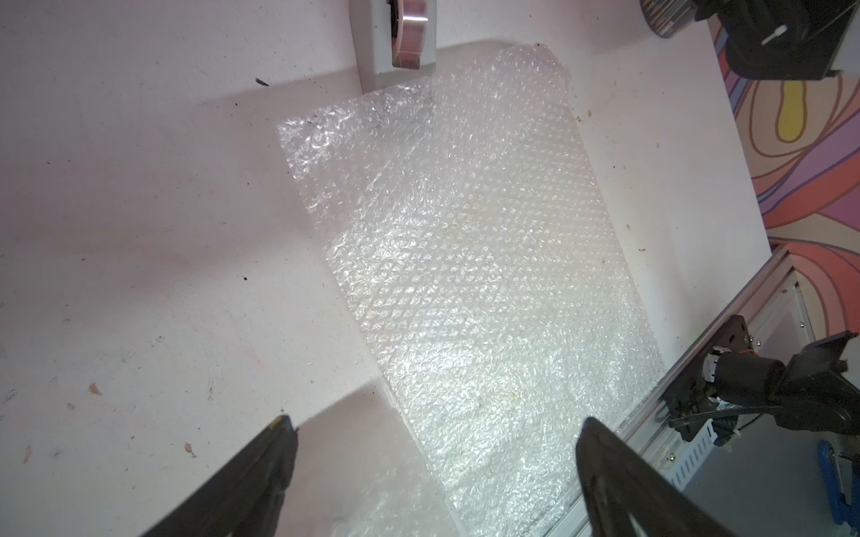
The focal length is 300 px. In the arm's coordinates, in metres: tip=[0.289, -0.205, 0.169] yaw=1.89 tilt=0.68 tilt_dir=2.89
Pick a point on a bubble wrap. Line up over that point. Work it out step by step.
Bubble wrap: at (443, 174)
Where the gripper would land: (353, 350)
Offset right in the picture: about 0.076 m
Offset up in the picture: about 0.141 m
Picture right, in the arm's axes = (cos(yaw), sin(yaw)) = (cos(1.89), sin(1.89)) = (-0.314, 0.949)
Picture up, in the arm's axes = (-sin(yaw), cos(yaw)) = (-0.949, -0.314)
Move = offset right * picture right + offset up * picture up = 0.076 * (-0.314, 0.949) + 0.141 * (-0.949, -0.314) = (-0.158, 0.028) m
Goal = tip + move = (0.289, -0.205) + (-0.158, 0.028) = (0.131, -0.177) m
Length of the move = sqrt((-0.158)^2 + 0.028^2) = 0.160 m
Lined up before the move (within 0.02 m)? 0.160 >= 0.02, so no
